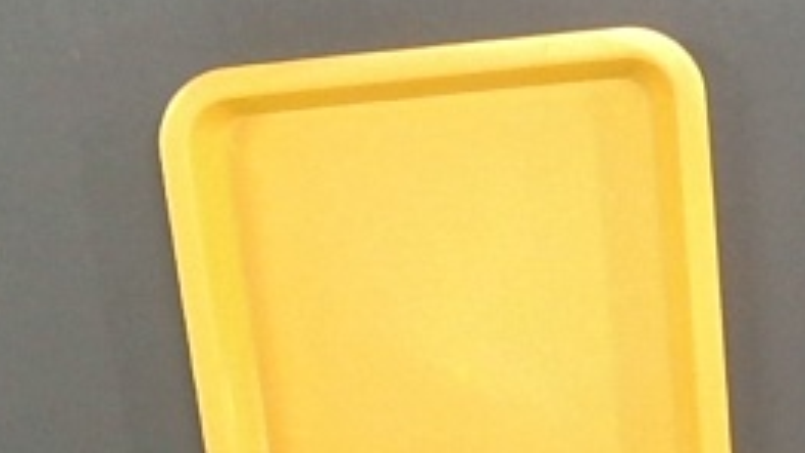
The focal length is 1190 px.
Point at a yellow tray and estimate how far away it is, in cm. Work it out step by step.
Location: (451, 270)
Endpoints: (201, 395), (722, 342)
Apparent size = sqrt((722 - 201)^2 + (395 - 342)^2) = 524 px
Real size: about 26.3 cm
Depth = focal length * real size / apparent size = 1190 * 26.3 / 524 = 59.7 cm
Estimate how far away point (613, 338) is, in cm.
61.6
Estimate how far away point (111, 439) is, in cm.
63.3
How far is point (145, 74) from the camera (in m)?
0.598
